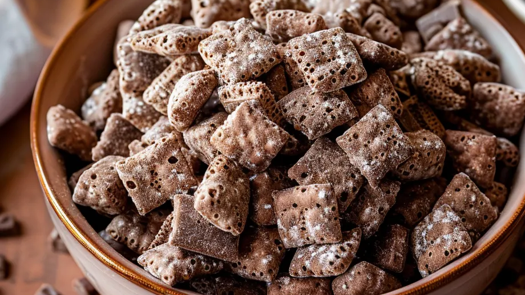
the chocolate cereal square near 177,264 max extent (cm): 2.7
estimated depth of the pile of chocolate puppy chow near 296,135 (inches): 15.2
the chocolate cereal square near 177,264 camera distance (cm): 36.1
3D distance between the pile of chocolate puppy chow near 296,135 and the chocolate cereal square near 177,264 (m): 0.060
